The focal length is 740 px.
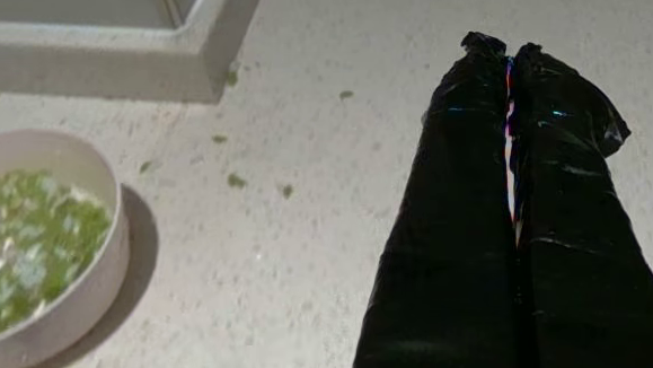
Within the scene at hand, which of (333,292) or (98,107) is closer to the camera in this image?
(333,292)

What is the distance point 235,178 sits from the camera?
1.348ft

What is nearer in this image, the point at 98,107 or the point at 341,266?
the point at 341,266

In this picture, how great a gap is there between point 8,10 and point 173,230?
16.8 cm

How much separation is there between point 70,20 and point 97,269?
17.4cm

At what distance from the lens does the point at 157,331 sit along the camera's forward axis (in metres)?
0.360

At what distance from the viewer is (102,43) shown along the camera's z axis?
434 millimetres

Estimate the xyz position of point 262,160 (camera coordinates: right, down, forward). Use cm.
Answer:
(-3.4, -1.3, 41.6)

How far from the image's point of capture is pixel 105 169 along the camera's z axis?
0.367m

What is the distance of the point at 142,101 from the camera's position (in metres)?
0.458

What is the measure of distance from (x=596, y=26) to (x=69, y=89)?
32.9 cm

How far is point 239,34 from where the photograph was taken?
0.477 m

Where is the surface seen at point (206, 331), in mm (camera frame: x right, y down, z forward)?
(-53, 67, 356)

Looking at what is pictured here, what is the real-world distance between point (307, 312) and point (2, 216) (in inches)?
5.99

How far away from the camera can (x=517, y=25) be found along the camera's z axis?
45.9cm

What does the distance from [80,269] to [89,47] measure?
14.6 centimetres

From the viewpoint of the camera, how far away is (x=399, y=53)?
45.6cm

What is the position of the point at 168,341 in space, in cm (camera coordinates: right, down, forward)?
(-7.0, 7.1, 35.6)

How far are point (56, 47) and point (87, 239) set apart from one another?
139 mm

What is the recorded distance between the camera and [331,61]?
0.460 meters
